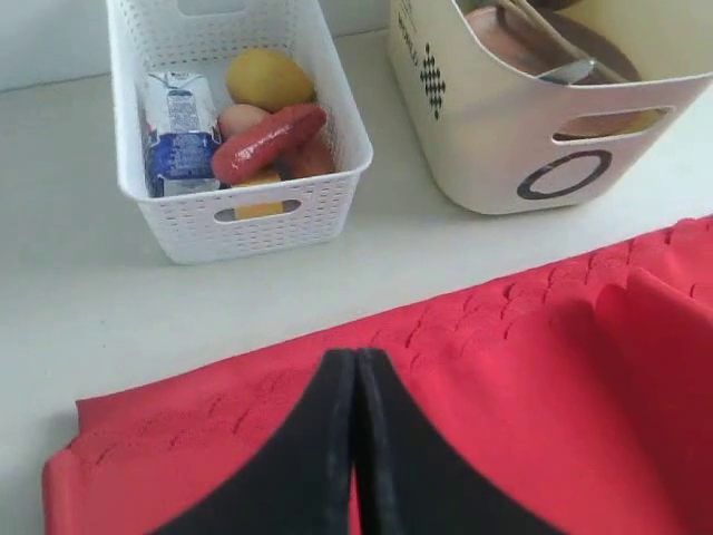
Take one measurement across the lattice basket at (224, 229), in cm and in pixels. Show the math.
Physical size: about 14.6 cm
Edge pixels: (115, 134), (361, 119)
Size in pixels = sqrt((361 - 115)^2 + (134 - 119)^2) = 246 px
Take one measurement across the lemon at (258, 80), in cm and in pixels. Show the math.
Physical size: about 6.5 cm
Edge pixels: (226, 80), (312, 80)
Size in pixels = 312 - 226 = 86 px
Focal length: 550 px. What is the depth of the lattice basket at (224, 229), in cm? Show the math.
Depth = focal length * physical size / size in pixels = 550 * 14.6 / 246 = 32.6 cm
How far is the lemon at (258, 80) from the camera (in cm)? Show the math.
Depth = focal length * physical size / size in pixels = 550 * 6.5 / 86 = 41.6 cm
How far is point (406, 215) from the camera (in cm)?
42.3
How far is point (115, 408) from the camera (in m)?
0.320
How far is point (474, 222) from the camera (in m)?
0.427
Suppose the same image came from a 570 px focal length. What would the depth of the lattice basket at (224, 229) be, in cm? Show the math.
Depth = focal length * physical size / size in pixels = 570 * 14.6 / 246 = 33.8 cm
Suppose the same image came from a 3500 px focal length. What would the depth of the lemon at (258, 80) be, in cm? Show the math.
Depth = focal length * physical size / size in pixels = 3500 * 6.5 / 86 = 264.5 cm
